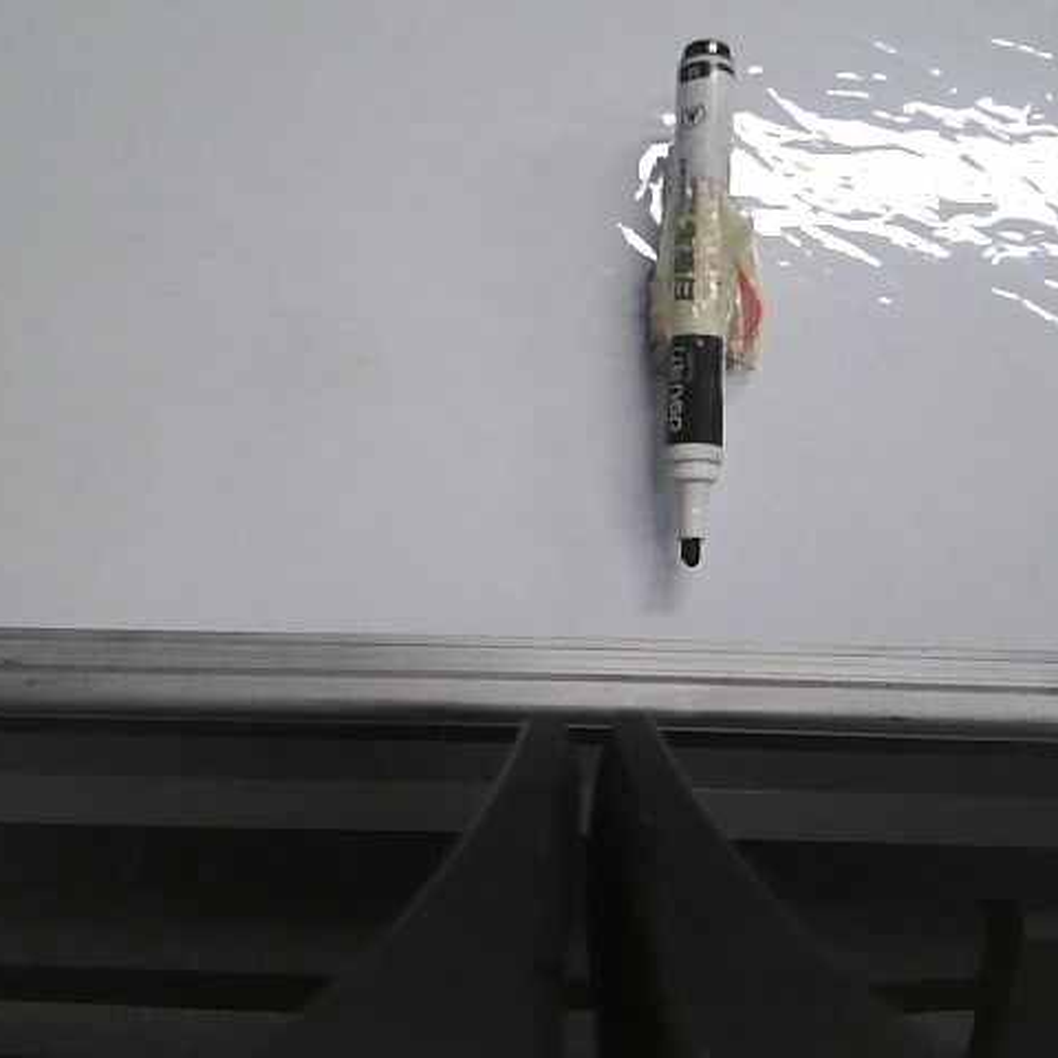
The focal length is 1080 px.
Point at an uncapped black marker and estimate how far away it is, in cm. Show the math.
Location: (695, 289)
Endpoints: (695, 568), (716, 41)
Span in pixels = √((716 − 695)² + (568 − 41)²) = 527 px
Physical span ≈ 13.8 cm
Depth = focal length × physical span / span in pixels = 1080 × 13.8 / 527 = 28.3 cm
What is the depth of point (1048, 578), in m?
0.29
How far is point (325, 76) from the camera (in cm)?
31.8
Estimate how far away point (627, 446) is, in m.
0.30
